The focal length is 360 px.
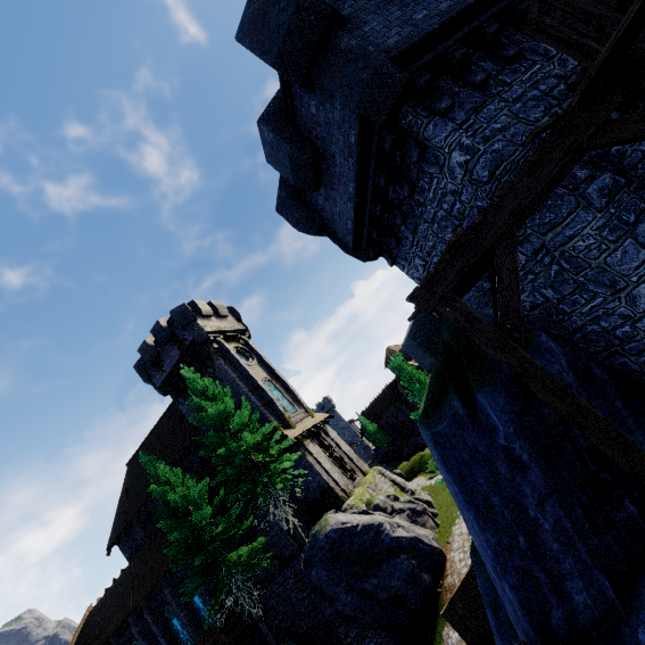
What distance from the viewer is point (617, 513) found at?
5469 millimetres

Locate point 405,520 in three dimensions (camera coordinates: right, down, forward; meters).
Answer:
(5.42, 12.83, 23.53)

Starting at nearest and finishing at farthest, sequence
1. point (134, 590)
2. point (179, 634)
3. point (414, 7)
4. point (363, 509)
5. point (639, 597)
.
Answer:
point (639, 597) → point (414, 7) → point (363, 509) → point (179, 634) → point (134, 590)

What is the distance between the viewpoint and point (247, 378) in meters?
29.7

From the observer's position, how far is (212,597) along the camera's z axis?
25.8 metres

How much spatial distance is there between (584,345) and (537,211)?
122 inches

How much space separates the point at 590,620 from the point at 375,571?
55.5ft

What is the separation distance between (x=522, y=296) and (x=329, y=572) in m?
18.7

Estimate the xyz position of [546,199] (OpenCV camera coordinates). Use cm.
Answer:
(363, -198, 574)

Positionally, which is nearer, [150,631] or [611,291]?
[611,291]

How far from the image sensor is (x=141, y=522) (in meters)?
33.1

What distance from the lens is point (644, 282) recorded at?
208 inches

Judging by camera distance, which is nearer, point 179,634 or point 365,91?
point 365,91

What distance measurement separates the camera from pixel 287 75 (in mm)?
7008

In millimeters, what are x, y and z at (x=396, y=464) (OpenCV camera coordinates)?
(11823, 22572, 57554)

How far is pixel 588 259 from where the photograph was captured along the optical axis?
5.74 meters

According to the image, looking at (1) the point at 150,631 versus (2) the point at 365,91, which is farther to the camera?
(1) the point at 150,631

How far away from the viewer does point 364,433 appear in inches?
2676

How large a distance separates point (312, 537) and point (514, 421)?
18.1 meters

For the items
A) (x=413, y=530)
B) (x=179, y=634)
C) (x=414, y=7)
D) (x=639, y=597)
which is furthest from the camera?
(x=179, y=634)

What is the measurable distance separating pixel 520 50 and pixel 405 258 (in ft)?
16.4

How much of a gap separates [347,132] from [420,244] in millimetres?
3191

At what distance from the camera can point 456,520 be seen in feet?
74.1
